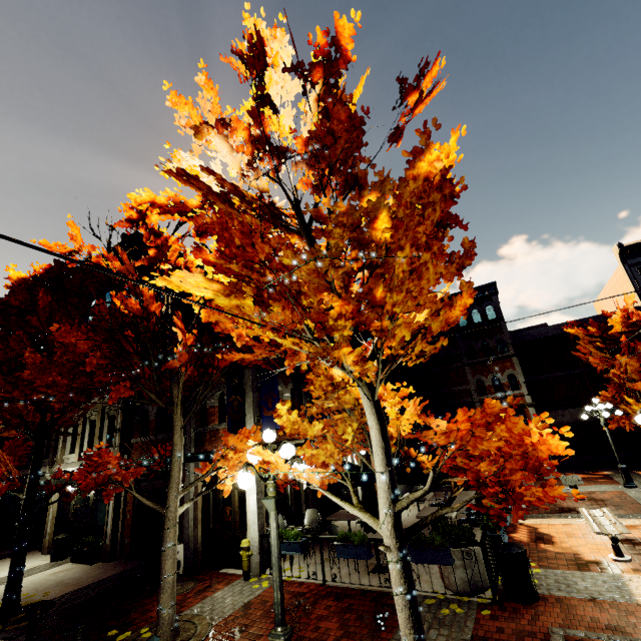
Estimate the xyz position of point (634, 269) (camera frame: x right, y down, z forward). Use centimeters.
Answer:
(2175, -350, 2220)

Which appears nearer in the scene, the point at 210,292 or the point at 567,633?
the point at 210,292

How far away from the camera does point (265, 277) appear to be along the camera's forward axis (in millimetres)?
3797

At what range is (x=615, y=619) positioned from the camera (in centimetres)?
549

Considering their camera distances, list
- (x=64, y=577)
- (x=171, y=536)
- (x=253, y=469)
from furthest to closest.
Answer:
(x=64, y=577)
(x=171, y=536)
(x=253, y=469)

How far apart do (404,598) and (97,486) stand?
242 inches

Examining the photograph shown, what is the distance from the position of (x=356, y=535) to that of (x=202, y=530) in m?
6.00

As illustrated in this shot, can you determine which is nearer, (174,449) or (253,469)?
(253,469)

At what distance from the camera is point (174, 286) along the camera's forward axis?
479 centimetres

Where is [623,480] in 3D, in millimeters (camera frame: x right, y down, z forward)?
(12872, 6787, 13617)

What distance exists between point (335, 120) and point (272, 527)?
20.4 ft

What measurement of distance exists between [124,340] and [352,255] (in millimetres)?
5873

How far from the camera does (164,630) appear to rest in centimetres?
646

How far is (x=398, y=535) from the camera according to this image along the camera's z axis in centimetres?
436

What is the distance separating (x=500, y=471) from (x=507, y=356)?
19.8 m

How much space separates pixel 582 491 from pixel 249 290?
679 inches

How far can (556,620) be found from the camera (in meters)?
5.63

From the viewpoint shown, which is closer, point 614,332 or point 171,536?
point 171,536

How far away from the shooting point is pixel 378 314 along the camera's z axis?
4.09m

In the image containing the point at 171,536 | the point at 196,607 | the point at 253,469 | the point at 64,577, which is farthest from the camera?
the point at 64,577

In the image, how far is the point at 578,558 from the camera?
785 cm

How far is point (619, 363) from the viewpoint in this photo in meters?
14.3

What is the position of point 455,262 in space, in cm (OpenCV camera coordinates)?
(197, -84, 470)
